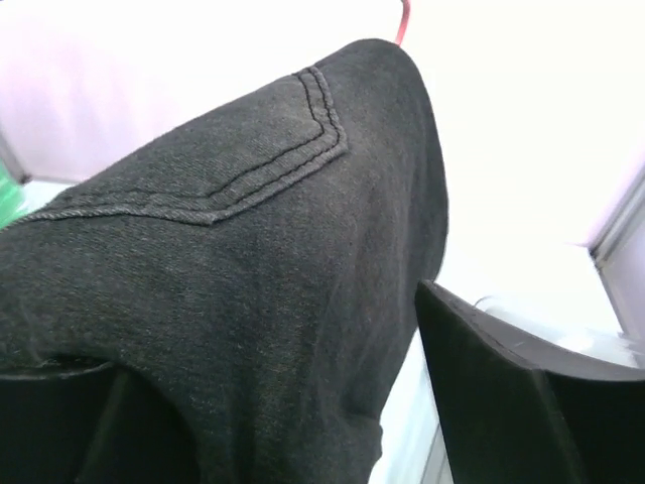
- What's the distance between pixel [138, 405] and pixel [127, 262]? Give it in meters. A rough figure will do. Leave out the unit.
= 0.03
- Which of these two is further from the camera: pixel [260, 56], pixel [138, 405]?
= pixel [260, 56]
- Which of pixel [439, 361] and pixel [556, 205] is at the front, depth-wise?
= pixel [439, 361]
- For this image, is the camera closer to pixel [504, 459] or not, when compared with pixel [617, 275]?
= yes
- how far between pixel [260, 56] and pixel [504, 459]
Give it in meters. A rough figure will do. Leave out the unit.
= 0.62
- At what distance from the camera does pixel [127, 262] appear? Give it in meters. A rough figure will do. Leave out the unit.
= 0.08
